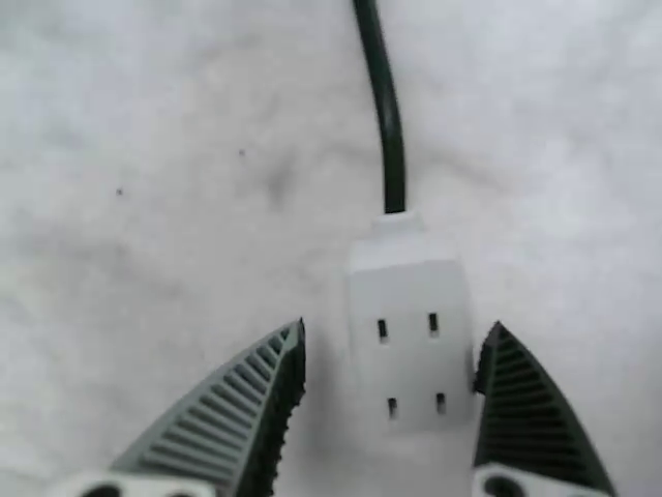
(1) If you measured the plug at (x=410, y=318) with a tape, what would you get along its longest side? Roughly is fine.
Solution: Physically, the plug at (x=410, y=318) is about 2 in in length.
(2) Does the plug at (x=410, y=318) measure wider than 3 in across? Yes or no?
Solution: no
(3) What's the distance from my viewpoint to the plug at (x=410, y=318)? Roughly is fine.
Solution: The camera is separated from the plug at (x=410, y=318) by 4 in.
